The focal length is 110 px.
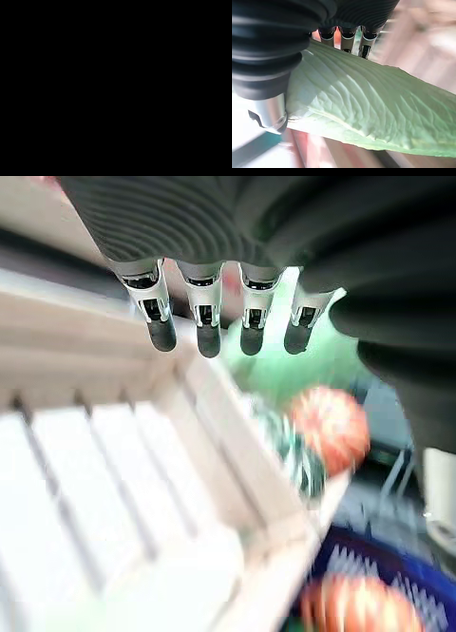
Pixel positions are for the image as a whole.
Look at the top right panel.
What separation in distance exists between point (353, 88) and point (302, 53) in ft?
0.164

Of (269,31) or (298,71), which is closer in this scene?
(269,31)

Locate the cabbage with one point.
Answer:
[372,108]

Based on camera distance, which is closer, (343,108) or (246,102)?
(246,102)

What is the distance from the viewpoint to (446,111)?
0.101 m

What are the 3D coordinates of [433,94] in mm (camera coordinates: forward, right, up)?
(107, 92, -5)

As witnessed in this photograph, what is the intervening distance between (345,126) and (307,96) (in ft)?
0.132

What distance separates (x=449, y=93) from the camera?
0.118m

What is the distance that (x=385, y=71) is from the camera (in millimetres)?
107

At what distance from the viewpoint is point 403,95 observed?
3.94 inches

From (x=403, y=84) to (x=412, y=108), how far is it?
0.89 inches

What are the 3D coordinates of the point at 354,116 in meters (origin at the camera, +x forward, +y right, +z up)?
(0.090, 0.013, -0.022)

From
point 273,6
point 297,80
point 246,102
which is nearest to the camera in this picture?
point 273,6

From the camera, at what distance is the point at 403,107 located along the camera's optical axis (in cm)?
9.8

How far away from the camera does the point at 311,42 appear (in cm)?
10.0

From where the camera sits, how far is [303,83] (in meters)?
0.087

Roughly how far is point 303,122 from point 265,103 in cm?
3.9

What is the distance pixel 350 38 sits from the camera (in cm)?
12.6
